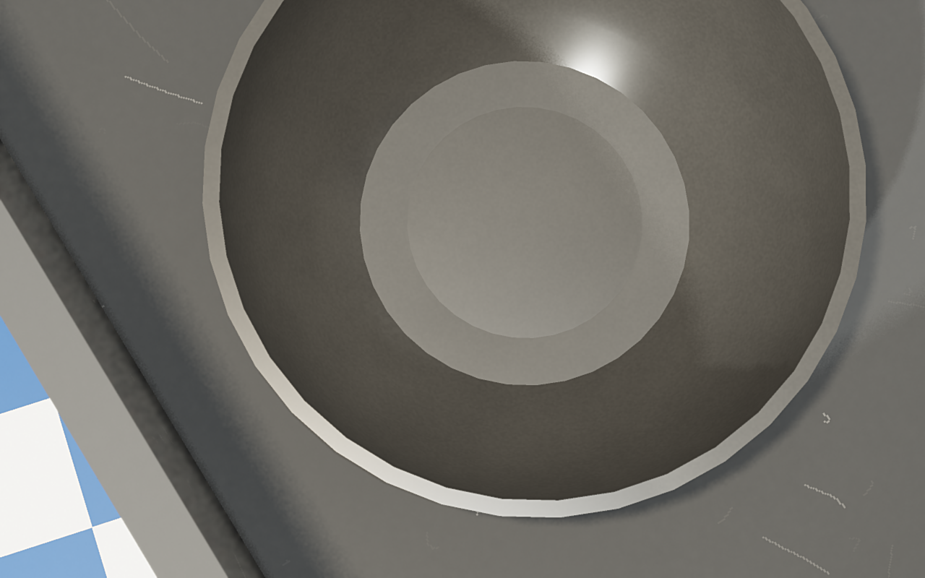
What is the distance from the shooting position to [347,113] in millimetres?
429

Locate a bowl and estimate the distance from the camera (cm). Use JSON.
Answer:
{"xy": [535, 234], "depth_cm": 43.2}

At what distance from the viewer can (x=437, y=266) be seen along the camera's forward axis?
0.430 metres

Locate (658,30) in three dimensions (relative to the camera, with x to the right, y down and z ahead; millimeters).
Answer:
(39, -51, 429)

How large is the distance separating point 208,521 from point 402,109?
0.118 m

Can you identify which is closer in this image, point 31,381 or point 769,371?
point 769,371

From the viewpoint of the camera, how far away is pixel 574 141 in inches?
17.13

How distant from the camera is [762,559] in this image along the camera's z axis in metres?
0.427

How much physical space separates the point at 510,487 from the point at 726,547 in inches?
2.08

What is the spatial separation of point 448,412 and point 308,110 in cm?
6.4

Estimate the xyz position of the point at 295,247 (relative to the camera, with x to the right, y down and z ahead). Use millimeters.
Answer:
(-32, -8, 420)

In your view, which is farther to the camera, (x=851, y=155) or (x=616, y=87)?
(x=616, y=87)

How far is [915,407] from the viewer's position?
1.419ft

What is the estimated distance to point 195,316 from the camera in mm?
431

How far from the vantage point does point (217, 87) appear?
0.439m

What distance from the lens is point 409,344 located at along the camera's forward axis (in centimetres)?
42.7
